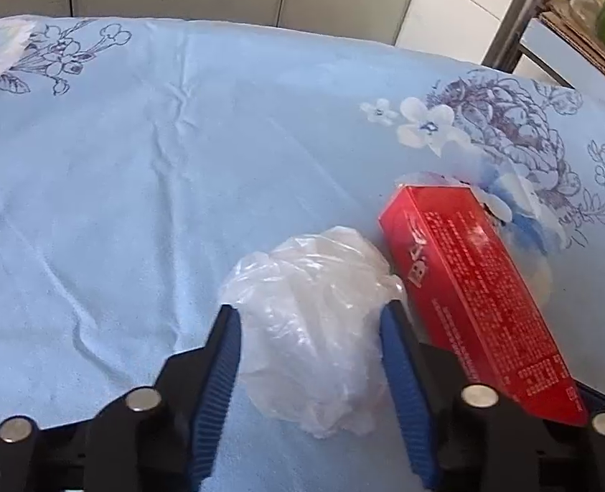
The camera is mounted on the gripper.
Say which is more distant from the camera: pixel [282, 227] or pixel [163, 336].
pixel [282, 227]
Which is more close to camera, pixel [469, 337] or pixel [338, 281]?
pixel [338, 281]
I want to know how far pixel [393, 253] is from the camera. Report lengths in inches.
about 7.5 inches
Estimate how far from the lens pixel [455, 75] is. Report lengths in inches.
about 10.4 inches
Find the real distance, not the image one, between pixel [455, 75] and pixel [282, 227]. Report lengths in inches.
about 6.6 inches
Find the depth of pixel [271, 424]. Report lengths in inches.
about 5.7 inches
Q: distance between pixel [338, 281] and pixel [393, 253]? Report lengths in inches.
about 2.9 inches
